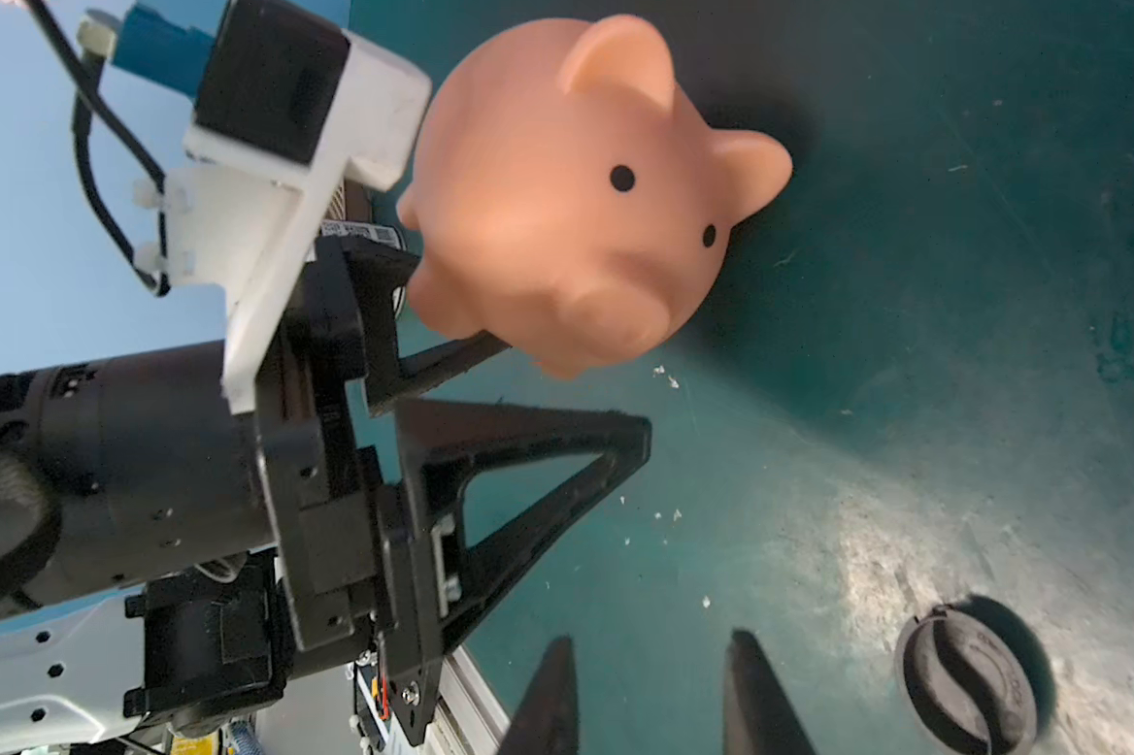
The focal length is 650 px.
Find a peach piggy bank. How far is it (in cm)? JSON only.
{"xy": [569, 199], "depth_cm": 17.8}
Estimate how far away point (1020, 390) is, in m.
0.17
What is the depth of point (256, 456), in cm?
15.8
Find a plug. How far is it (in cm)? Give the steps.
Pixel: (969, 693)
Edge pixels: (915, 711), (1041, 655)
Size in pixels = √((1041 - 915)² + (711 - 655)²) = 138 px
Real size ≈ 3.7 cm
Depth = focal length × real size / size in pixels = 650 × 3.7 / 138 = 17.4 cm
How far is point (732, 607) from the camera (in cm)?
23.7
